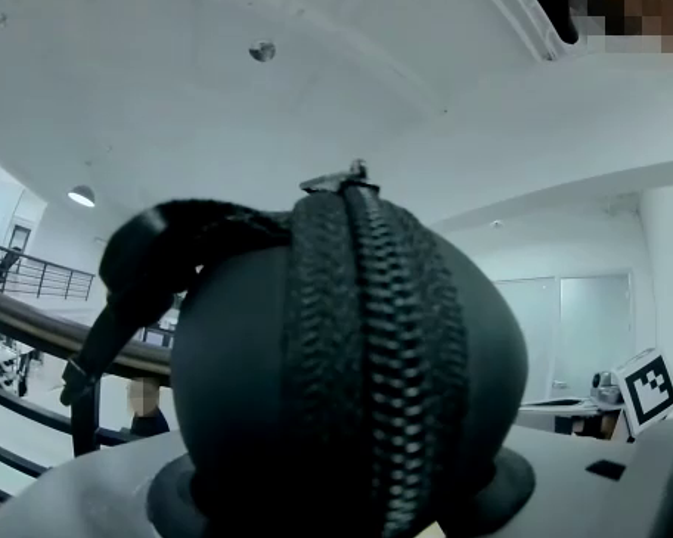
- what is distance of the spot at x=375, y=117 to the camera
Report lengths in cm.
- 233.8 centimeters
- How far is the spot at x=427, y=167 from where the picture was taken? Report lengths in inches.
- 78.3 inches
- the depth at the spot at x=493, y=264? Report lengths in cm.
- 283.9 centimeters
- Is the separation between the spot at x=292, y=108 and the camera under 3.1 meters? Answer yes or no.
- yes
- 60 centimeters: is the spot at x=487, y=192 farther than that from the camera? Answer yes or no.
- yes
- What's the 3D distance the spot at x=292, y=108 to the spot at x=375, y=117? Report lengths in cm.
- 95.6 centimeters
